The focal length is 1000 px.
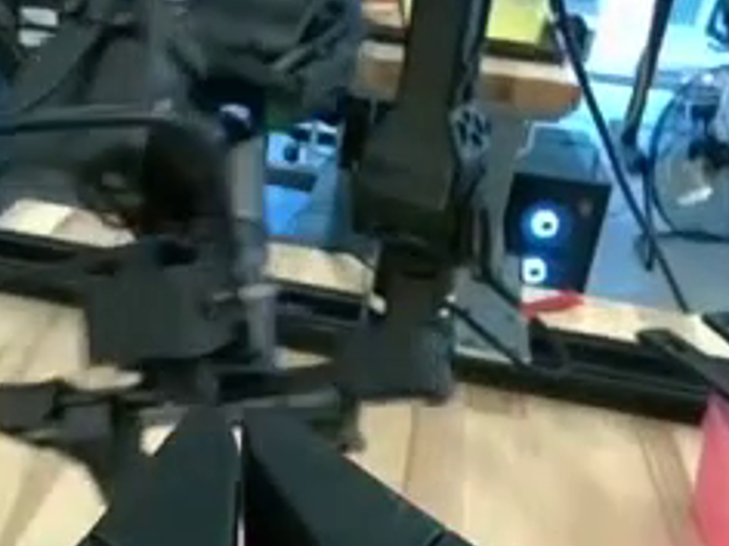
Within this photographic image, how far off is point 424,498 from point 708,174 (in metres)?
3.16

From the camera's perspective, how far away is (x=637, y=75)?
13.176 ft

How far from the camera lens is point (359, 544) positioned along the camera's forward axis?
7.5 cm

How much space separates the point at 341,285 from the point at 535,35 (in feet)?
4.17

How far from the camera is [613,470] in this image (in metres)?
0.64

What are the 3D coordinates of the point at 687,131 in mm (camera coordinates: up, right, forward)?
(465, 1025, 3581)

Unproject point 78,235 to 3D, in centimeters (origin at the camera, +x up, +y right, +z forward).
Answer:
(3.1, -23.5, 79.9)

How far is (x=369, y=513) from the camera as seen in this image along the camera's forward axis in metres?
0.08

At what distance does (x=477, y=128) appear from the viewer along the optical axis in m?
0.65

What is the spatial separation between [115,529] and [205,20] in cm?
36.8

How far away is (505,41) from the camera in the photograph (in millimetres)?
1868

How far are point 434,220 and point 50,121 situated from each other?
33.0 cm

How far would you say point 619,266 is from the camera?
3186 millimetres

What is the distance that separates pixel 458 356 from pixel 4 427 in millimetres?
380

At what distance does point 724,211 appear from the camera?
357.9cm

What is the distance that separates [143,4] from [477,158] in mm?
315

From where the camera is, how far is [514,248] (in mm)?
2464

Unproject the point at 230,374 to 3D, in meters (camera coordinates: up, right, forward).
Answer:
(-0.039, -0.052, 0.382)
